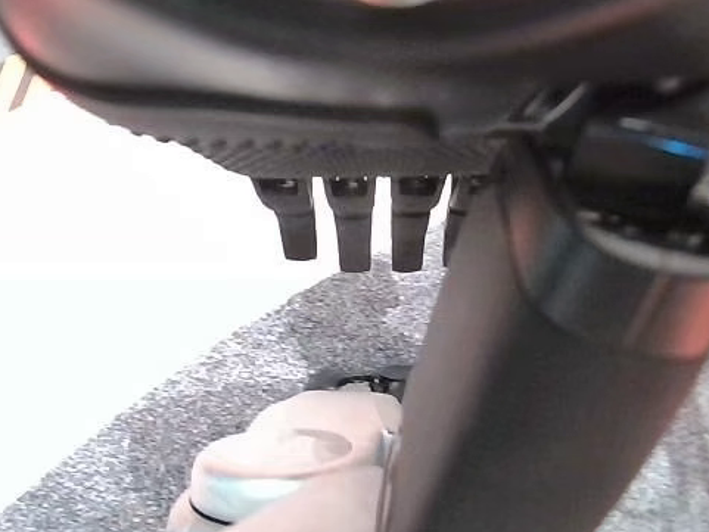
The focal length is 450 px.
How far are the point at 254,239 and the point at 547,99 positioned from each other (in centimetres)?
50.4

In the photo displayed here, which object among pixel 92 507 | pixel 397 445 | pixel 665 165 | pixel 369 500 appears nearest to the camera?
pixel 665 165

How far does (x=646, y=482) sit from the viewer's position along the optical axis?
1.535 ft

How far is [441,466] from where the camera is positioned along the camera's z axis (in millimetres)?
60

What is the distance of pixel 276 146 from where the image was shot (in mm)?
73

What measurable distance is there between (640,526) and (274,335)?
0.452 m

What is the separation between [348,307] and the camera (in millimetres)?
516

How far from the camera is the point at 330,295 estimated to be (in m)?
0.519

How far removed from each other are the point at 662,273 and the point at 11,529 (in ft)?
1.976

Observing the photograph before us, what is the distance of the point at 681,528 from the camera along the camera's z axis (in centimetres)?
45.5

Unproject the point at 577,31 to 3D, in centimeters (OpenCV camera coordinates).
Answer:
(2.3, -2.4, 4.5)

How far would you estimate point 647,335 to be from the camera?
4.2 centimetres

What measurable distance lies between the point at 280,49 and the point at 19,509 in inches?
22.69

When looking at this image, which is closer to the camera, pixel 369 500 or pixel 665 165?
pixel 665 165

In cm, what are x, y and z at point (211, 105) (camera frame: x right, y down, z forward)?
(-1.8, -2.0, 5.9)

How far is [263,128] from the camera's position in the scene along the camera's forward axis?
6.4 cm

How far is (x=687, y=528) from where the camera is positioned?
0.455m

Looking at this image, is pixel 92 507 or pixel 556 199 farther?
pixel 92 507

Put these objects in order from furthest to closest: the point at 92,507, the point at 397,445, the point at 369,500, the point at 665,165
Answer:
the point at 92,507, the point at 369,500, the point at 397,445, the point at 665,165

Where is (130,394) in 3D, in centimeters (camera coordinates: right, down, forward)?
(-23.5, 13.6, 49.1)

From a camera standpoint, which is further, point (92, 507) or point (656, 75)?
point (92, 507)

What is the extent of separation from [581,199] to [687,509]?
1.992 ft

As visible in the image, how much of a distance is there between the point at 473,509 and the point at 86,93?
0.076m
